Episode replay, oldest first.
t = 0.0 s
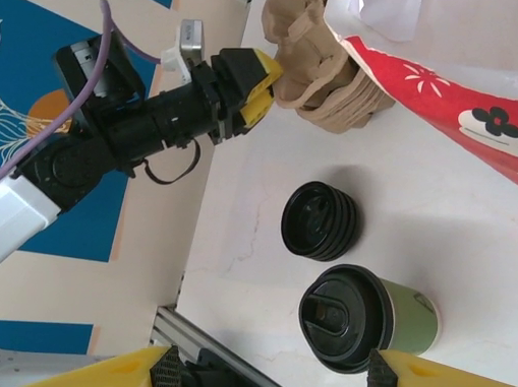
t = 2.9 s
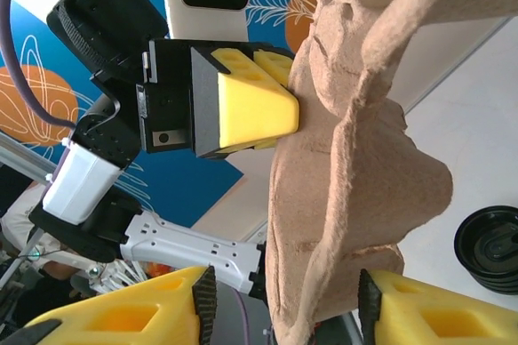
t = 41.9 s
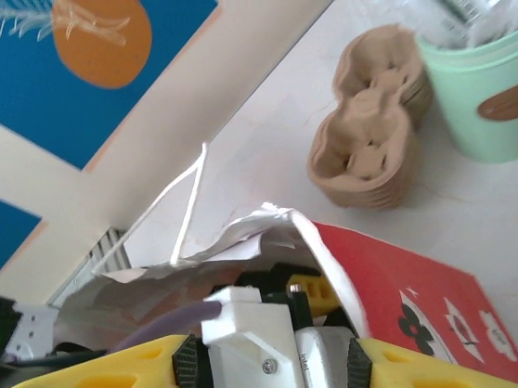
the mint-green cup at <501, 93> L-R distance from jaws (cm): 19.2 right
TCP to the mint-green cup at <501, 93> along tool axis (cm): 25.2
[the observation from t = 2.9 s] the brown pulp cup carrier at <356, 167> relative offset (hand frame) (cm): 1.6 right, 3.4 up, 0.2 forward
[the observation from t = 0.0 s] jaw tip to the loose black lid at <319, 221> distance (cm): 38.4
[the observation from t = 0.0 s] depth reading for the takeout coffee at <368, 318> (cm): 30.1
